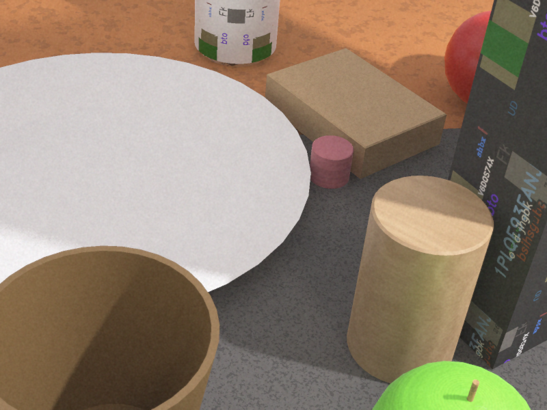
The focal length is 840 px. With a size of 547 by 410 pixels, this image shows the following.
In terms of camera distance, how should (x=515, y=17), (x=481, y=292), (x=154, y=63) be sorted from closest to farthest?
1. (x=515, y=17)
2. (x=481, y=292)
3. (x=154, y=63)

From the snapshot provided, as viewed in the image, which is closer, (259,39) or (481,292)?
(481,292)

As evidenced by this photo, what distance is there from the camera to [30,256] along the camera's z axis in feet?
1.440

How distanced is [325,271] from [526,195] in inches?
5.27

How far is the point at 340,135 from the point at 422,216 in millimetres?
169

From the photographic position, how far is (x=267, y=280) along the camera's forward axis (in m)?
0.447

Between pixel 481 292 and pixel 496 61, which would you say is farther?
pixel 481 292

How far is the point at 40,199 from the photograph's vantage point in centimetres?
47.8

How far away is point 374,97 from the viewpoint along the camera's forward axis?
549mm

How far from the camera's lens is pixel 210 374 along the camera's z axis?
0.396m

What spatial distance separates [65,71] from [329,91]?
0.180m

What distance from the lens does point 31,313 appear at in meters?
0.330

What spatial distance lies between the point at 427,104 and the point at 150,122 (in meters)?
0.180

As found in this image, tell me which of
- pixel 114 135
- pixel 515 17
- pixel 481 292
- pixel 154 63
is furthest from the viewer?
pixel 154 63

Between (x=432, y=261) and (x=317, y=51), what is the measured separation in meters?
0.332

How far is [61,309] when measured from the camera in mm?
340

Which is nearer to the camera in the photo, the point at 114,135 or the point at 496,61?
the point at 496,61

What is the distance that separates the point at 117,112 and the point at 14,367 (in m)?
0.257

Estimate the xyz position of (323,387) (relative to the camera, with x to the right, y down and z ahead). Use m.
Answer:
(0.023, 0.086, 0.394)

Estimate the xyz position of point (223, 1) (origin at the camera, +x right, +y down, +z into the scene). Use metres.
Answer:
(-0.035, -0.141, 0.581)

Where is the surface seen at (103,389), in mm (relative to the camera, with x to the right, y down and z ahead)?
(-75, 81, 369)

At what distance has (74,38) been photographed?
2.080 feet

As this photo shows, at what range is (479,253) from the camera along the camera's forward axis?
0.353 meters
